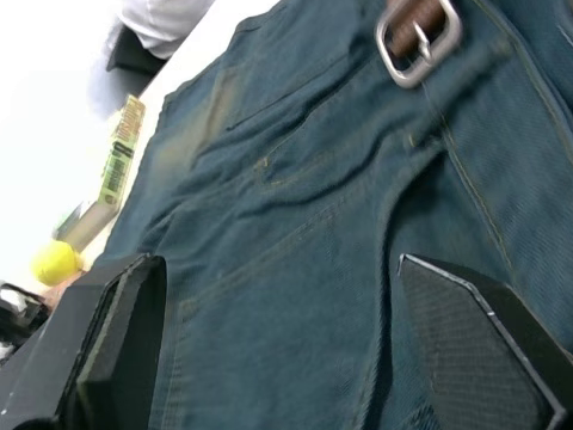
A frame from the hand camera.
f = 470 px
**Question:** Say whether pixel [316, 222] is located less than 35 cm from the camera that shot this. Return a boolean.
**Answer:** true

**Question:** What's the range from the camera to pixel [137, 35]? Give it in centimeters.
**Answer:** Looks like 98.7 cm.

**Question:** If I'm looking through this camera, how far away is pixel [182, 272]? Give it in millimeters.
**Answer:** Approximately 353 mm.

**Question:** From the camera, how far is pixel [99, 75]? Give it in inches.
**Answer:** 37.0 in from the camera.

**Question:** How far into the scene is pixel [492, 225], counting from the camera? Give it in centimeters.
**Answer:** Somewhere near 16.1 cm.

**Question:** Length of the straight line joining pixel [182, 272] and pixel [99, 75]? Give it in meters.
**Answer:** Looks like 0.736 m.

